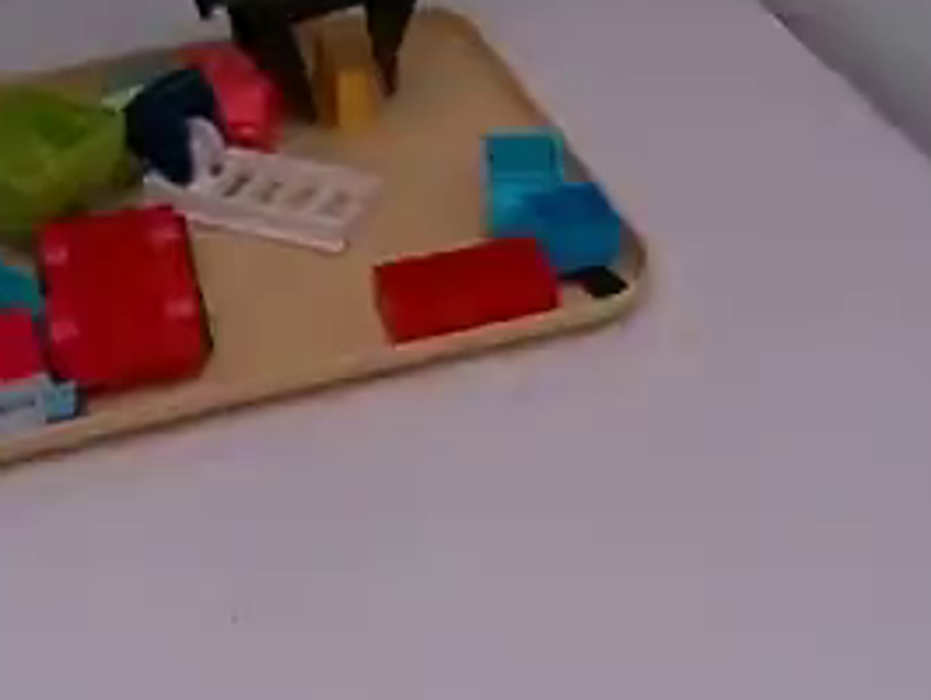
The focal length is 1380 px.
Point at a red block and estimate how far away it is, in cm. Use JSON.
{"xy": [488, 281], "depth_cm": 52.2}
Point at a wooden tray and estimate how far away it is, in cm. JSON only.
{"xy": [292, 313], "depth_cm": 54.1}
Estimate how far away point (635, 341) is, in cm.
52.5
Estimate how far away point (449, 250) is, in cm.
52.9
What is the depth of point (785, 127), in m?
0.63
